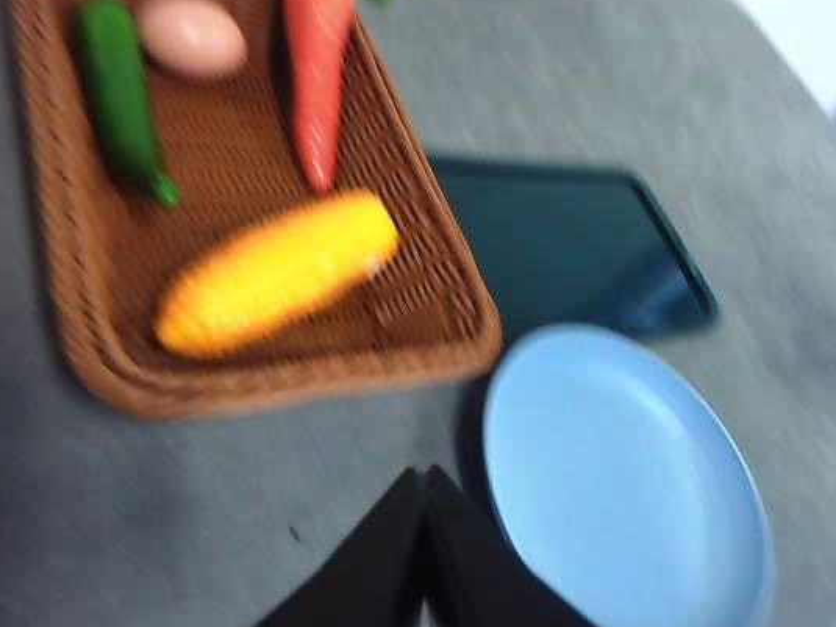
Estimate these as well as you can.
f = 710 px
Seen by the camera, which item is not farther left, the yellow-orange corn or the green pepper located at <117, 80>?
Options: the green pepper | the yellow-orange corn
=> the yellow-orange corn
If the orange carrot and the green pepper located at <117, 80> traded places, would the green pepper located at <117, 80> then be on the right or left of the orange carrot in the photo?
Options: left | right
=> right
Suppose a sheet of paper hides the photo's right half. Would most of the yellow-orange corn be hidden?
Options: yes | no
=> no
